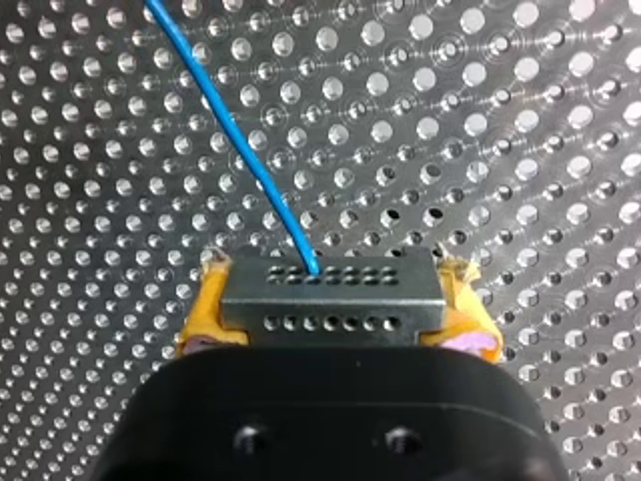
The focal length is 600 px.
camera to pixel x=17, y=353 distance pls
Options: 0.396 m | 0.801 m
0.396 m
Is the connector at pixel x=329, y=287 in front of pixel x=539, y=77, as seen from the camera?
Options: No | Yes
Yes
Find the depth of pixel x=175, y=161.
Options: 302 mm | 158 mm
302 mm
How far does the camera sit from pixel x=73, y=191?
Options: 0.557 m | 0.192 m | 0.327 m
0.327 m
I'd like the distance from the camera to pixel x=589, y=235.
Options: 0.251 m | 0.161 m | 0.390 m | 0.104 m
0.251 m
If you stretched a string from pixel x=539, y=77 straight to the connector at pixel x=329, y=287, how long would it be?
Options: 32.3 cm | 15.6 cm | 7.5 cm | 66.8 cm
15.6 cm
